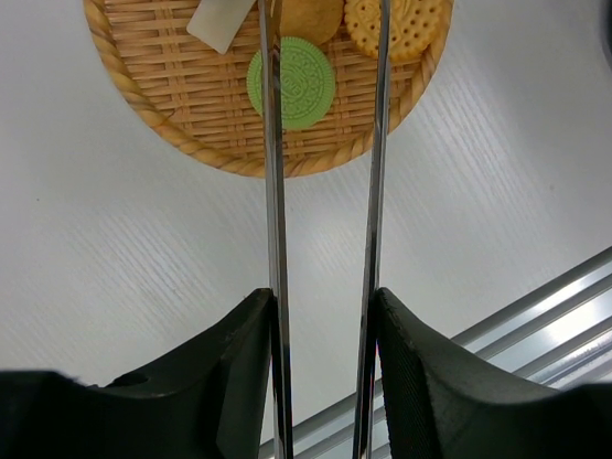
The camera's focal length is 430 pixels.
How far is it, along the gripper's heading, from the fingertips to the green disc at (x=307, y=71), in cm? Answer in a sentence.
Moving straight along its axis, the tool tip reaches the level of the green disc at (x=307, y=71) after 12.2 cm.
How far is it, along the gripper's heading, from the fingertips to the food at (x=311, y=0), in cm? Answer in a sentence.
Moving straight along its axis, the tool tip reaches the level of the food at (x=311, y=0) after 14.6 cm.
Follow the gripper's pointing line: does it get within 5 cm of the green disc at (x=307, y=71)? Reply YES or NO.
YES.
